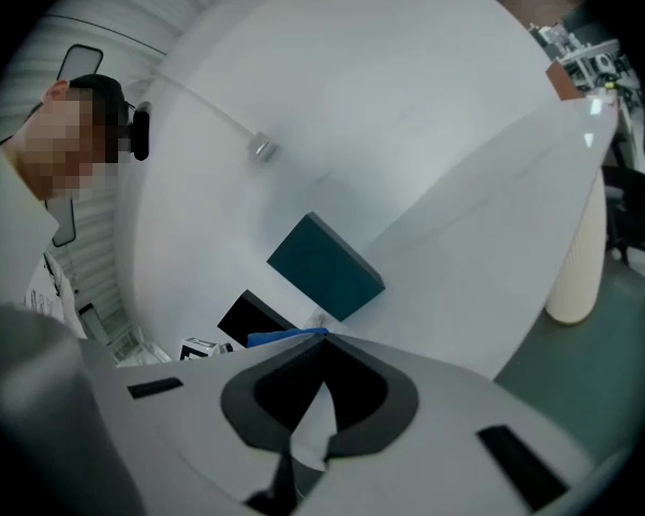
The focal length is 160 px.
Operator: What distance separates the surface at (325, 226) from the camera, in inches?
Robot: 13.8
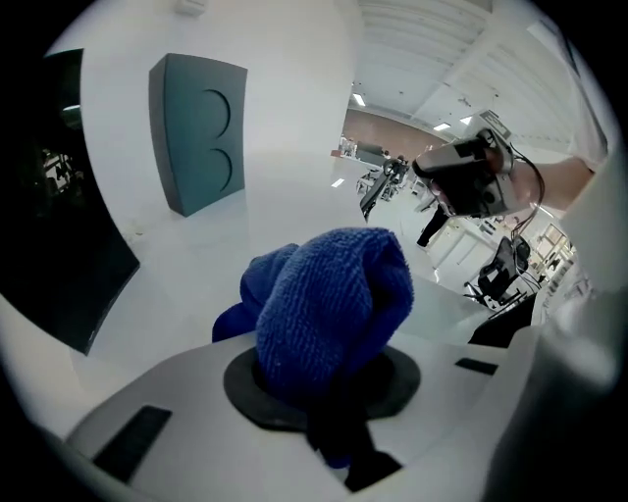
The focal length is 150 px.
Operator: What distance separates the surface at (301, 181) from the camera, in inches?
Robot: 15.0
